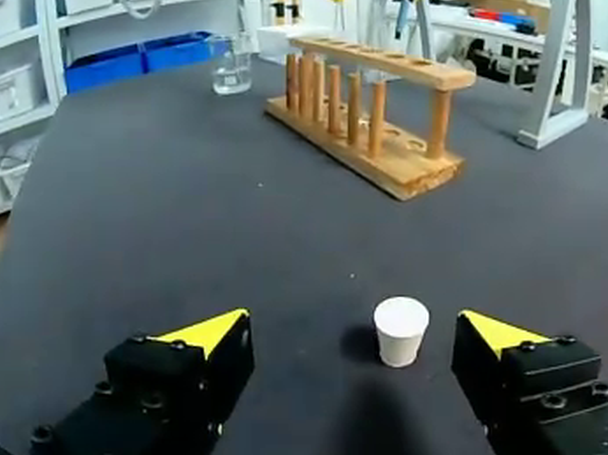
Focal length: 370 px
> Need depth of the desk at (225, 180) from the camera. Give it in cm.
28.1 centimeters
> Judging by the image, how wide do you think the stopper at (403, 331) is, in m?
0.018 meters
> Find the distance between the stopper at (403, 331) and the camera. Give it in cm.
13.0 centimeters
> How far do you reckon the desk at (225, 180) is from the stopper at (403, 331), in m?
0.202 meters
